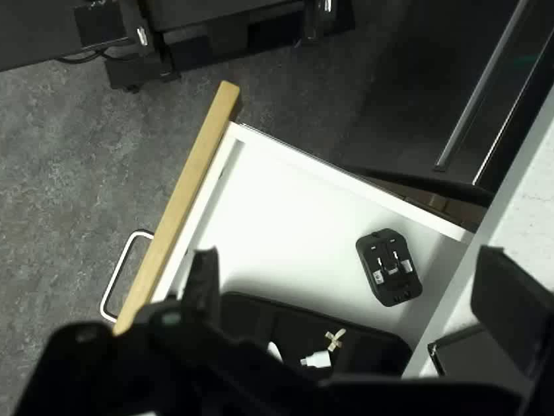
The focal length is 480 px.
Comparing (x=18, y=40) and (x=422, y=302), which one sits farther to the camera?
(x=422, y=302)

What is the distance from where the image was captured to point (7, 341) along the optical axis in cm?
128.7

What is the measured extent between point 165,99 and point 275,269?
0.797 metres

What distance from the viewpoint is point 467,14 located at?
737 millimetres

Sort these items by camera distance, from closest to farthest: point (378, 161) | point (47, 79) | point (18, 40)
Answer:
point (18, 40)
point (378, 161)
point (47, 79)

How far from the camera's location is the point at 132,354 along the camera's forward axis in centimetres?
11.0

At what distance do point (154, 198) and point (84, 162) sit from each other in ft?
0.665

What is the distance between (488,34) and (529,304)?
57.4 centimetres

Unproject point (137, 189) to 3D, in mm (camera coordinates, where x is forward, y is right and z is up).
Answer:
(1253, -368, 48)

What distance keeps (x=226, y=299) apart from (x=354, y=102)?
2.730 feet

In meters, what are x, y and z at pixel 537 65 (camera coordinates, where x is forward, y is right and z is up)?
(0.476, 0.248, 0.135)

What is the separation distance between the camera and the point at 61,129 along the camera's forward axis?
1.227 metres

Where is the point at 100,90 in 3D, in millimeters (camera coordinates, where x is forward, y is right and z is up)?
(1220, -454, 301)

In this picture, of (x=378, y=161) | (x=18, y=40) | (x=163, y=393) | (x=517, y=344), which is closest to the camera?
(x=163, y=393)

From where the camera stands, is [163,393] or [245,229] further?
[245,229]

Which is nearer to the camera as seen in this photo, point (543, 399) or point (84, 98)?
point (543, 399)

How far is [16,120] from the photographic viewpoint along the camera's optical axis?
4.000 feet

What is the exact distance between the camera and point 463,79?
63.1 cm

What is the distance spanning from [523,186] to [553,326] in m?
0.338

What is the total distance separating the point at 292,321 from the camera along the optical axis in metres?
0.552

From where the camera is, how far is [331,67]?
124.2 centimetres

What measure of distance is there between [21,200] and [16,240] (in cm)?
11.0

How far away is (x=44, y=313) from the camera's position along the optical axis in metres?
1.281
